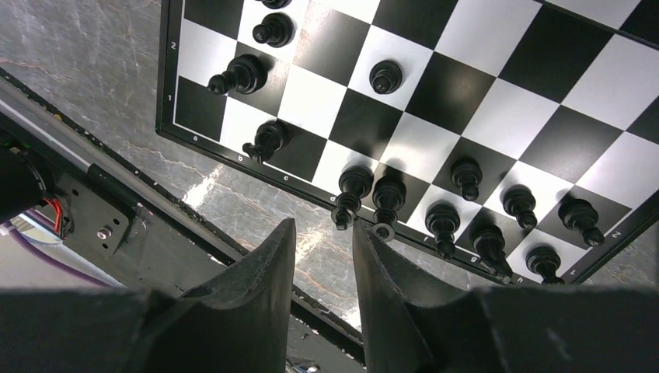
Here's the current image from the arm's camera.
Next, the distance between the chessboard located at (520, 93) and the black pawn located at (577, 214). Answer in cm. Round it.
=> About 7 centimetres.
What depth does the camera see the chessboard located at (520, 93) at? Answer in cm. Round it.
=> About 15 centimetres.
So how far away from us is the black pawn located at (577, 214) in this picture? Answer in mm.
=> About 170 millimetres.
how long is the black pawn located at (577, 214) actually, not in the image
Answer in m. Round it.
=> About 0.03 metres.
